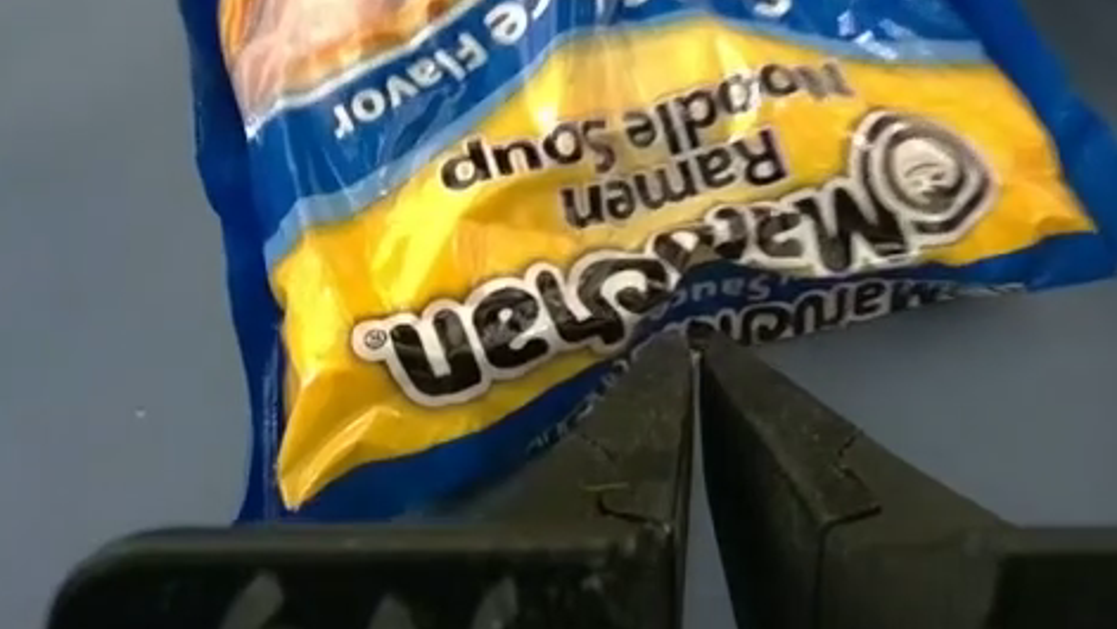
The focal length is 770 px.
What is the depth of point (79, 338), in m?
0.120
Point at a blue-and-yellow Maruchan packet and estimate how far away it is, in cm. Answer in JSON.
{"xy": [643, 131], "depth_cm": 11.4}
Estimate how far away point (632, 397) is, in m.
0.084
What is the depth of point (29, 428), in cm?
11.3
